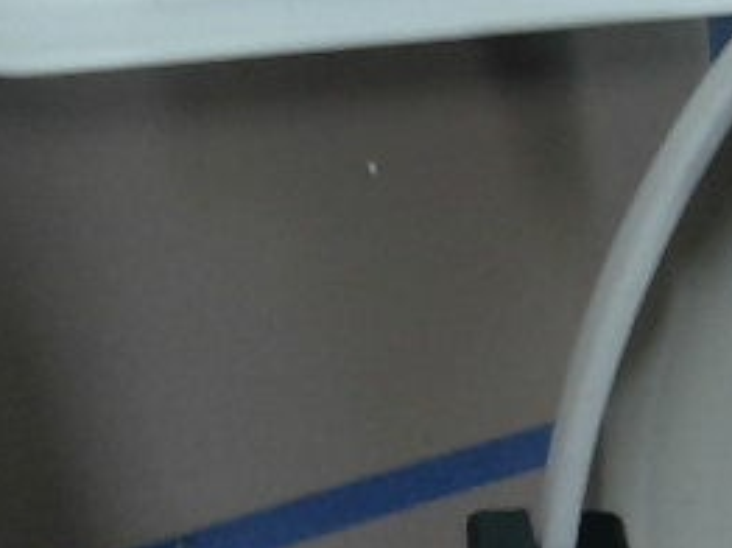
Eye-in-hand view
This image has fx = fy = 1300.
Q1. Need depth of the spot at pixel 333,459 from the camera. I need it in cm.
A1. 28.5cm

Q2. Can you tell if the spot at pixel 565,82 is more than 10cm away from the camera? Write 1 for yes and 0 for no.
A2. 1

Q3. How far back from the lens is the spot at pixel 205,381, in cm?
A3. 27.3cm

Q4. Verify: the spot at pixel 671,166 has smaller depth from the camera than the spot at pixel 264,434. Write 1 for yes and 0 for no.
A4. 1

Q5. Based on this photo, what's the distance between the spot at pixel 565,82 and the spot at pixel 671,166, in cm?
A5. 12.3cm

